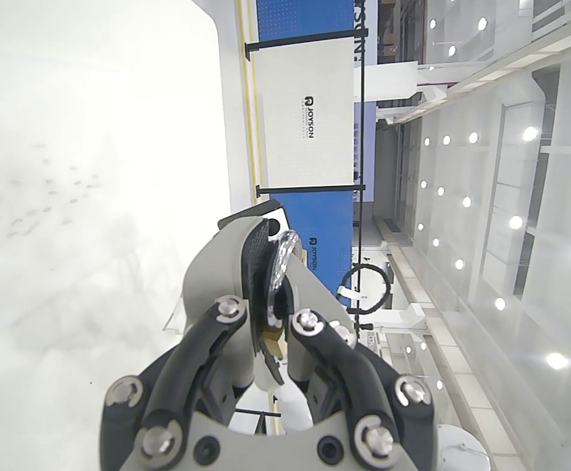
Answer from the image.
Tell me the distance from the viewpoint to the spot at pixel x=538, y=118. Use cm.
410.3 centimeters
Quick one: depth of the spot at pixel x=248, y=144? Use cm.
313.2 centimeters
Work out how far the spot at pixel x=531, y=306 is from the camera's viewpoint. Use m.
4.289 meters
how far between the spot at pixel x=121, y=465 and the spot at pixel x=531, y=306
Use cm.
573.6 centimeters
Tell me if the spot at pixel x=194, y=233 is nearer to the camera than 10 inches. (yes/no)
No
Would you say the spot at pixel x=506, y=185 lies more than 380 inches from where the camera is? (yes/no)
No
